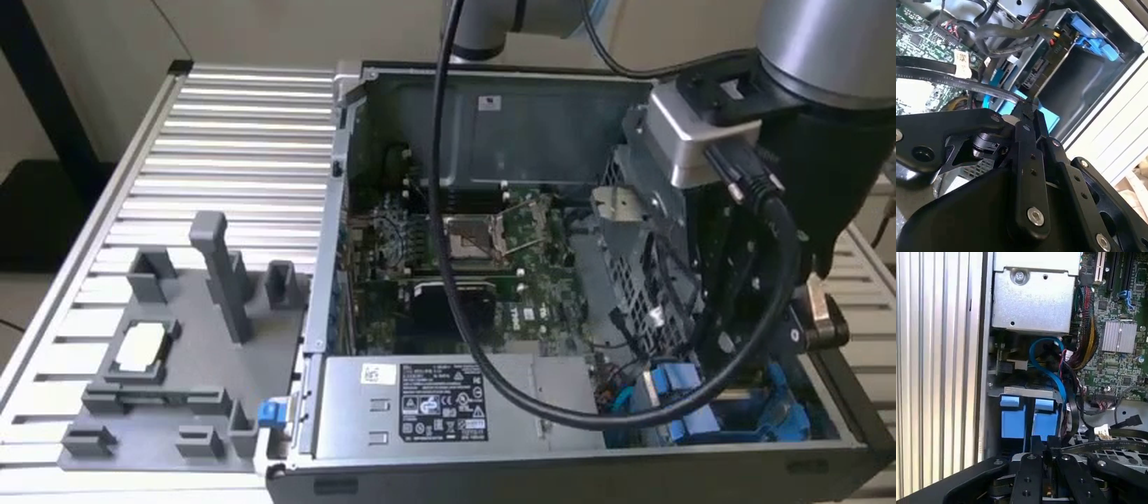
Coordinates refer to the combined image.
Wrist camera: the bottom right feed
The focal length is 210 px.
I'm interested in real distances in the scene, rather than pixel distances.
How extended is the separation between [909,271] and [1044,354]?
0.260m

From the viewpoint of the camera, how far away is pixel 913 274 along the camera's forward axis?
13.04 inches

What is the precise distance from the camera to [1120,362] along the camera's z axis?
0.988 ft

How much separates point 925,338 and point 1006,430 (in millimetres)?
239

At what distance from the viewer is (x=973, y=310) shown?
1.092 ft

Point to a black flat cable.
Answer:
(1122, 445)

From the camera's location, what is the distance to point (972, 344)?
1.117 ft

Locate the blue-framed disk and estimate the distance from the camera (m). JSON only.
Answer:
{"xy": [1013, 424], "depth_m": 0.190}

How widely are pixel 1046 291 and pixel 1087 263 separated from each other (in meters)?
0.165

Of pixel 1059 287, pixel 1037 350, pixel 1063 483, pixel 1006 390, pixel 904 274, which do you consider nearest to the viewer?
pixel 1063 483

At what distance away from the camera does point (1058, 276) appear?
0.519ft

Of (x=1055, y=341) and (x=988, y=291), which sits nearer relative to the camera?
(x=988, y=291)

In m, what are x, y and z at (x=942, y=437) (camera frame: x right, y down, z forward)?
(-0.142, 0.106, 0.373)

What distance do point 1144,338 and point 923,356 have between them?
34.6 centimetres

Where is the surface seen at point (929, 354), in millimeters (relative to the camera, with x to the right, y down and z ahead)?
(-154, -39, 348)

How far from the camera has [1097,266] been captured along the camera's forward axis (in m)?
0.272

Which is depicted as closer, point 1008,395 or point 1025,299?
point 1025,299

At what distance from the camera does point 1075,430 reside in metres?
0.221

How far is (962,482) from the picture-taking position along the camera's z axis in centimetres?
9.0
